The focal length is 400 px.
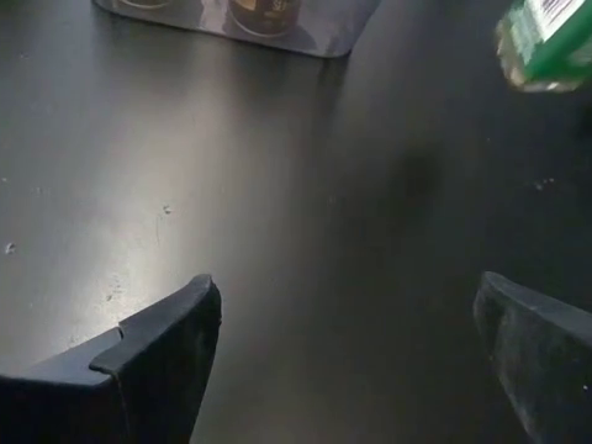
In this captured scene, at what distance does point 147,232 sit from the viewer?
22.2 centimetres

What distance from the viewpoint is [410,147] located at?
27.0 cm

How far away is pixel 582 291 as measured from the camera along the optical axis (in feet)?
0.856

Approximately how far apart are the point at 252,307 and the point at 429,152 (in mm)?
159

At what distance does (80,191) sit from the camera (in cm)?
22.2

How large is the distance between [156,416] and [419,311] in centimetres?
19.4

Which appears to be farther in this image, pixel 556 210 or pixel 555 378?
pixel 556 210

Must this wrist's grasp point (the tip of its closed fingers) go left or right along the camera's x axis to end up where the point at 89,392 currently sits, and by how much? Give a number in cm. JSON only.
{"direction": "left", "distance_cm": 4.2}

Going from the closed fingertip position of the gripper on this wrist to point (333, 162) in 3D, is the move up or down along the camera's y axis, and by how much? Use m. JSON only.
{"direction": "up", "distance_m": 0.058}

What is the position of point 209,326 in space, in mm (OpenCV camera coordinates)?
(-20, 24, 93)

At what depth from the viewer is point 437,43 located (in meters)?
0.303

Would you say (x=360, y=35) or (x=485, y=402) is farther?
(x=360, y=35)

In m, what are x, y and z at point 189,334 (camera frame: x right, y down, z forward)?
(-0.022, 0.023, 0.083)

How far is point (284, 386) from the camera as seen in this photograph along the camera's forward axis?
0.689 ft

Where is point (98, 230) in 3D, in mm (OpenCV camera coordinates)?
(-106, 4, 218)

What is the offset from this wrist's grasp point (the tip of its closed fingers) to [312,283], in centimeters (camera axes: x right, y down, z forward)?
(-0.4, 1.5, 12.1)

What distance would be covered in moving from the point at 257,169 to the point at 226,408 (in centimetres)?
13.4

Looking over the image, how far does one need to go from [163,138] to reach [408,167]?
157 mm

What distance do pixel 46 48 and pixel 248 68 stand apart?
0.121 metres

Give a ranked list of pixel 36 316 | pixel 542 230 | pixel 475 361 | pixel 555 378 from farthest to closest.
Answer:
1. pixel 542 230
2. pixel 475 361
3. pixel 36 316
4. pixel 555 378

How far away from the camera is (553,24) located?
189 mm

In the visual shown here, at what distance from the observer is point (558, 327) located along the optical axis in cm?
7.2

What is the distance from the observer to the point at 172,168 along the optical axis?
0.236 meters

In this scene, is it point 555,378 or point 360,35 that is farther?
point 360,35

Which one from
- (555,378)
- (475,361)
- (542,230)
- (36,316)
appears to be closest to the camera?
(555,378)

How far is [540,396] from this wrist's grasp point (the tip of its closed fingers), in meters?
0.049

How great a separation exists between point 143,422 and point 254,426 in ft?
0.500
